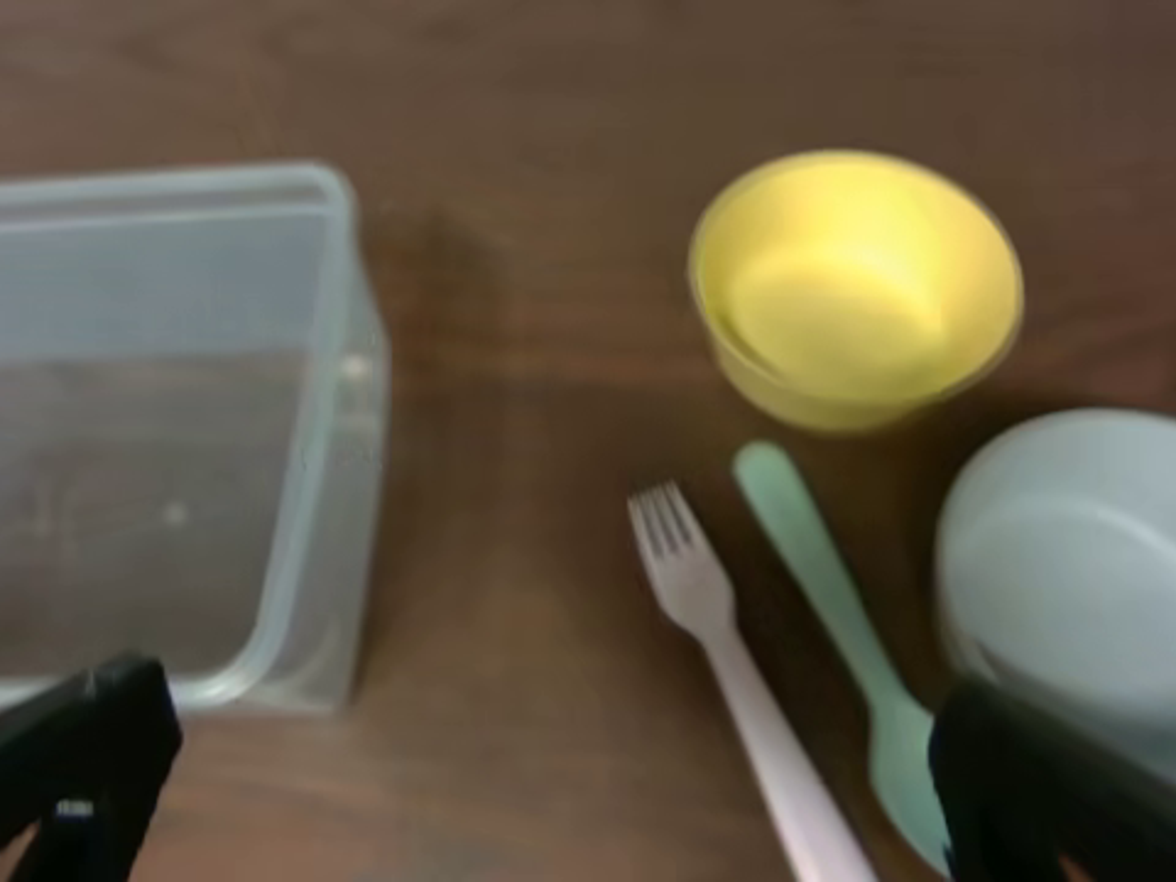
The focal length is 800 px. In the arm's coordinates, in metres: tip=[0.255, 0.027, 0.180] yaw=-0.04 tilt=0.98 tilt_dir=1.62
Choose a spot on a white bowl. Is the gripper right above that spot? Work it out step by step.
White bowl: pixel (1133, 554)
Where the gripper would land: (619, 851)
Error right in the image ≈ 0.188 m
Error up in the image ≈ 0.094 m
Image right, in the arm's axes = (cos(yaw), sin(yaw)) = (cos(-0.04), sin(-0.04)) = (0.999, -0.040)
Image up, in the arm's axes = (-sin(yaw), cos(yaw)) = (0.040, 0.999)
Move = error right × image right + error up × image up = 0.188 × (0.999, -0.040) + 0.094 × (0.040, 0.999) = (0.192, 0.086) m
Goal = tip + move = (0.255, 0.027) + (0.192, 0.086) = (0.447, 0.113) m
Length of the move = √(0.192² + 0.086²) = 0.210 m
Lined up (within 0.02 m)? 0.210 ≥ 0.02, so no
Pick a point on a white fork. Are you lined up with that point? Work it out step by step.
White fork: pixel (682, 564)
Where the gripper would land: (619, 851)
Error right in the image ≈ 0.028 m
Error up in the image ≈ 0.097 m
Image right, in the arm's axes = (cos(yaw), sin(yaw)) = (cos(-0.04), sin(-0.04)) = (0.999, -0.040)
Image up, in the arm's axes = (-sin(yaw), cos(yaw)) = (0.040, 0.999)
Move = error right × image right + error up × image up = 0.028 × (0.999, -0.040) + 0.097 × (0.040, 0.999) = (0.032, 0.096) m
Goal = tip + move = (0.255, 0.027) + (0.032, 0.096) = (0.287, 0.123) m
Length of the move = √(0.032² + 0.096²) = 0.101 m
Lined up (within 0.02 m)? 0.101 ≥ 0.02, so no
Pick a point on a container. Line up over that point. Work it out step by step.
Container: pixel (856, 278)
Where the gripper would land: (619, 851)
Error right in the image ≈ 0.116 m
Error up in the image ≈ 0.228 m
Image right, in the arm's axes = (cos(yaw), sin(yaw)) = (cos(-0.04), sin(-0.04)) = (0.999, -0.040)
Image up, in the arm's axes = (-sin(yaw), cos(yaw)) = (0.040, 0.999)
Move = error right × image right + error up × image up = 0.116 × (0.999, -0.040) + 0.228 × (0.040, 0.999) = (0.125, 0.223) m
Goal = tip + move = (0.255, 0.027) + (0.125, 0.223) = (0.380, 0.250) m
Length of the move = √(0.125² + 0.223²) = 0.256 m
Lined up before the move (within 0.02 m)? 0.256 ≥ 0.02, so no
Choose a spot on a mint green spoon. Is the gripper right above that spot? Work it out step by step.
Mint green spoon: pixel (763, 469)
Where the gripper would land: (619, 851)
Error right in the image ≈ 0.063 m
Error up in the image ≈ 0.135 m
Image right, in the arm's axes = (cos(yaw), sin(yaw)) = (cos(-0.04), sin(-0.04)) = (0.999, -0.040)
Image up, in the arm's axes = (-sin(yaw), cos(yaw)) = (0.040, 0.999)
Move = error right × image right + error up × image up = 0.063 × (0.999, -0.040) + 0.135 × (0.040, 0.999) = (0.068, 0.132) m
Goal = tip + move = (0.255, 0.027) + (0.068, 0.132) = (0.323, 0.159) m
Length of the move = √(0.068² + 0.132²) = 0.148 m
Lined up (within 0.02 m)? 0.148 ≥ 0.02, so no
